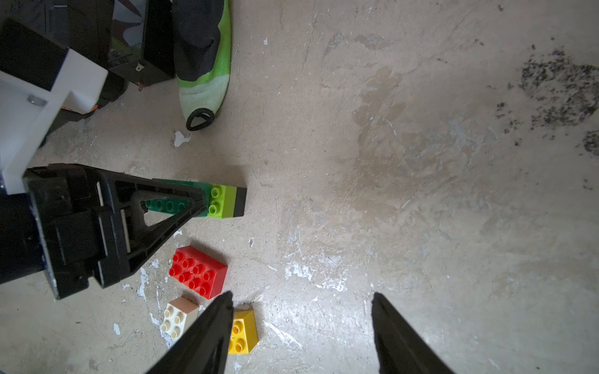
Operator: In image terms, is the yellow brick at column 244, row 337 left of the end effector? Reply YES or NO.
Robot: YES
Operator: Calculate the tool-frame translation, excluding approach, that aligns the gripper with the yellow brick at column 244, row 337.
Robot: It's 5.5 centimetres to the left and 13.6 centimetres down in the gripper's frame.
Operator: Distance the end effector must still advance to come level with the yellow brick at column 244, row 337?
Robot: Roughly 6.5 centimetres ahead of the tips.
